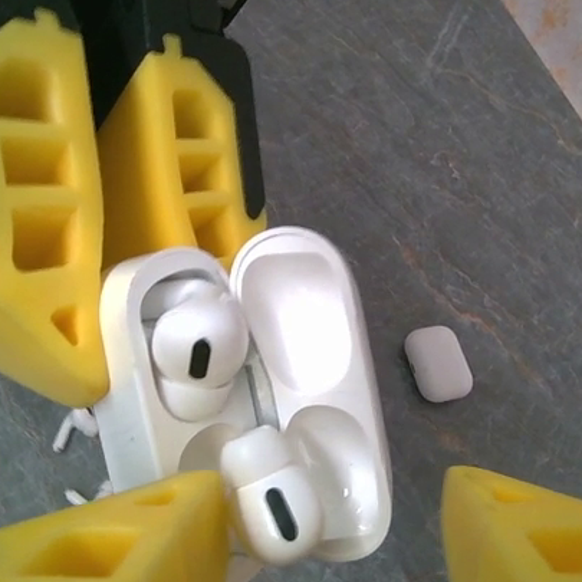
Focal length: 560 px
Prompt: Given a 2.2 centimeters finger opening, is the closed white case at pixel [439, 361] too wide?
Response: yes

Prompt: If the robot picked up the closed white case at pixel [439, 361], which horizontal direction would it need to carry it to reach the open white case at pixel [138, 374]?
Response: left

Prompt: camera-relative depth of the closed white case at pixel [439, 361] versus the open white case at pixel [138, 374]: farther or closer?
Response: farther

